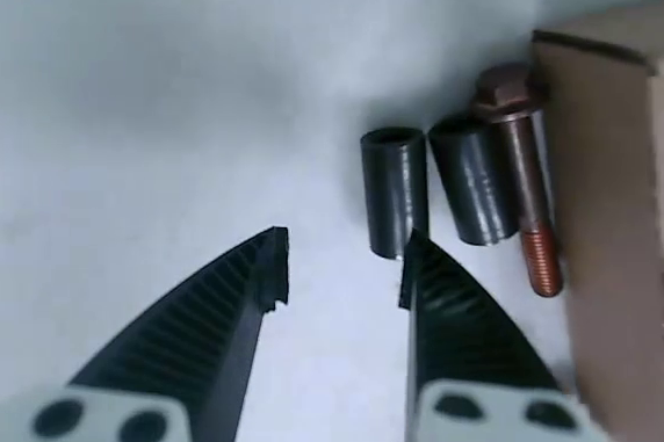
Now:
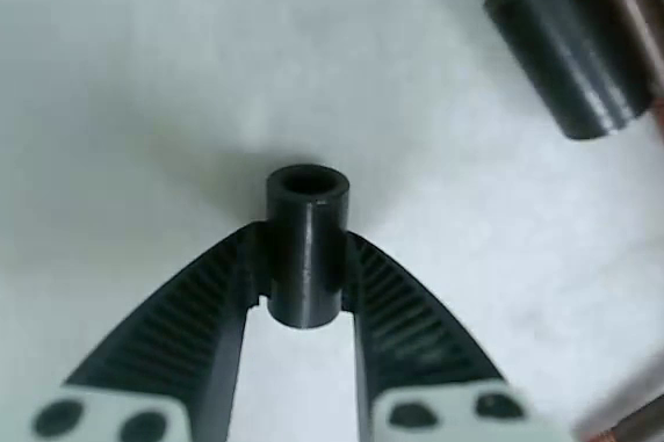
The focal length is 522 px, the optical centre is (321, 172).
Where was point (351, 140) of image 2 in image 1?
[310, 199]
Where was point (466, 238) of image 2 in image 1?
[373, 291]
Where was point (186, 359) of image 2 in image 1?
on the gripper
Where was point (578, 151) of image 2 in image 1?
[466, 249]
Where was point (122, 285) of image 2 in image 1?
[94, 264]
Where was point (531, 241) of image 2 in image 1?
hidden
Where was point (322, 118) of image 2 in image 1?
[294, 178]
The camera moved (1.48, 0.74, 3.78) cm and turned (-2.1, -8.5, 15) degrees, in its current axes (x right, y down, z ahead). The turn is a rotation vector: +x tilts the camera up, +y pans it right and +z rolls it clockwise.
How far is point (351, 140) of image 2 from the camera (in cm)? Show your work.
Match in image 1: (310, 199)
Lens distortion: small
Corrected for the turn = (310, 199) rotated by (2.1, 8.5, -15) degrees = (392, 172)
Parallax in x = 392 − 351 = 41 px
Pixels from centre = 392 − 321 = 71 px
Depth = (focal length × move right − pixels from centre × move ahead) ÷ parallax = (522 × 1.48 − 71 × 3.78) ÷ 41 = (772.56 − 268.38) ÷ 41 = 504.18 ÷ 41 = 12.3 cm
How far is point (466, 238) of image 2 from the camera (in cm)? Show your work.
Match in image 1: (373, 291)
Lens distortion: small
Corrected for the turn = (373, 291) rotated by (2.1, 8.5, -15) degrees = (479, 246)
Parallax in x = 479 − 466 = 13 px
Pixels from centre = 479 − 321 = 158 px
Depth = (focal length × move right − pixels from centre × move ahead) ÷ parallax = (522 × 1.48 − 158 × 3.78) ÷ 13 = (772.56 − 597.24) ÷ 13 = 175.32 ÷ 13 = 13.5 cm
